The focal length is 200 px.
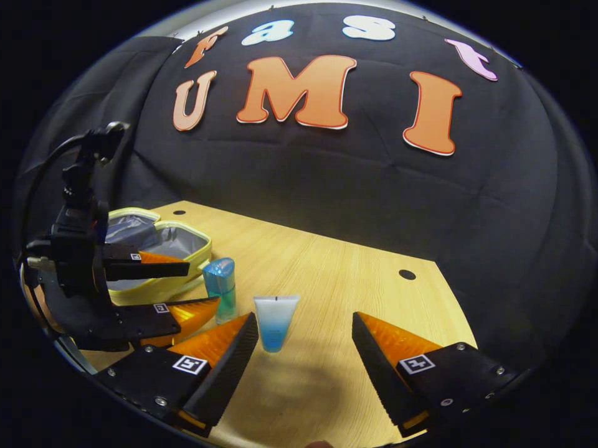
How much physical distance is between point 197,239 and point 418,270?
1.994ft

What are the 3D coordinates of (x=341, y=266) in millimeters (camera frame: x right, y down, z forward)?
(108, 123, 496)

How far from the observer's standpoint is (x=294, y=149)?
1.834 feet

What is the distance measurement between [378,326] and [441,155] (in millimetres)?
539

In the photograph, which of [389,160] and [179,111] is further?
[179,111]

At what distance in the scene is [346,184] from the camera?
56.1cm

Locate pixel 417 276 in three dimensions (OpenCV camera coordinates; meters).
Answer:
(0.327, 0.164, 0.475)

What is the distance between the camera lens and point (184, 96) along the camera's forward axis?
60.3 centimetres

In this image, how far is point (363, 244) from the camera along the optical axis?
2.073 feet

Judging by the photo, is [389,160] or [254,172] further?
[254,172]

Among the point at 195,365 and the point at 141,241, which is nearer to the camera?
the point at 195,365

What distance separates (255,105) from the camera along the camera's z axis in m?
0.531

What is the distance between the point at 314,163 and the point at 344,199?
14.8 cm

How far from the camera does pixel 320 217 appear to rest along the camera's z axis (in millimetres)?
640

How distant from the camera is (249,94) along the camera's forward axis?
520 mm

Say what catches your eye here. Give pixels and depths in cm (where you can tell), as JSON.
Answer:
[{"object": "suitcase", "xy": [164, 249], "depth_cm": 43.4}, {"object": "tube", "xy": [275, 322]}, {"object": "bottle", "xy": [220, 283], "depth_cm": 22.7}]

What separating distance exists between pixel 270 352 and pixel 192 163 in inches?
31.04

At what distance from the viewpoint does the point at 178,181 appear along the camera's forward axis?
2.555ft
